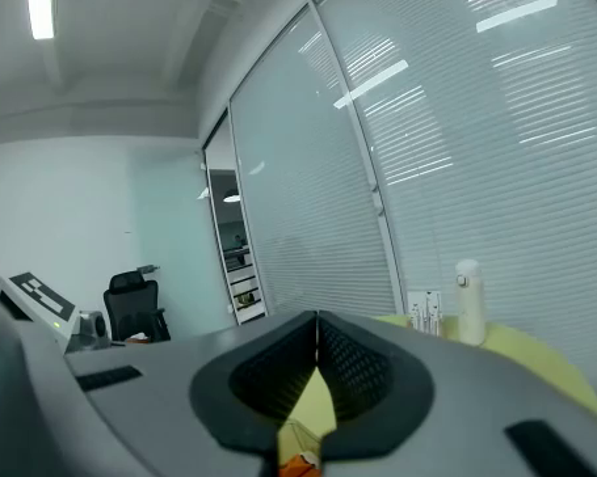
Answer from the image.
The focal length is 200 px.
point column 441, row 265 depth (from camera) ... 0.560 m
point column 270, row 169 camera distance ... 1.061 m
point column 206, row 96 distance from lens ... 1.621 m
point column 172, row 275 z-depth ... 1.555 m
proximity winner point column 306, row 271 vs point column 387, row 253 ... point column 387, row 253
point column 167, row 295 distance from viewpoint ... 1.508 m
point column 167, row 295 to point column 206, row 96 dist ... 1.879 m
